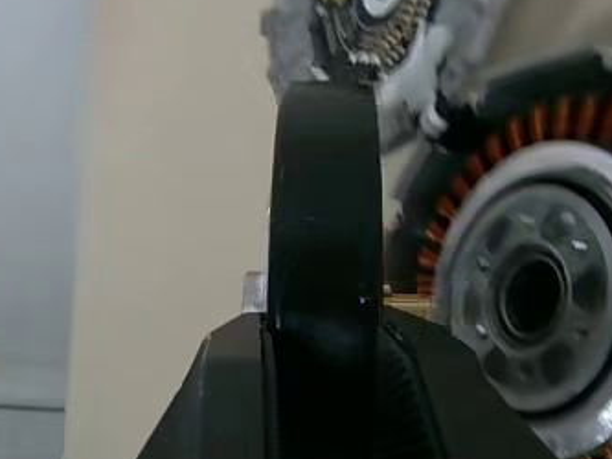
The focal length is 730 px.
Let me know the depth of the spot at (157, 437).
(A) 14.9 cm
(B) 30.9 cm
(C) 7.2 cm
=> C
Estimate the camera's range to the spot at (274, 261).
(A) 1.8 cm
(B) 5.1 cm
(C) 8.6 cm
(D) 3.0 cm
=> C
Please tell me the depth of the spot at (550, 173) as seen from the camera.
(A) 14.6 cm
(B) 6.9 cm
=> A
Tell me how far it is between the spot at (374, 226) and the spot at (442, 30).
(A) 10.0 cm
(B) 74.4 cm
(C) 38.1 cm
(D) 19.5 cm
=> A
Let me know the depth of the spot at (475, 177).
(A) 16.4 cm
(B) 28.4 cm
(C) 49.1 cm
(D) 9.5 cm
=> A
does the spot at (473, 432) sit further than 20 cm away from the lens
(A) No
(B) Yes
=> A
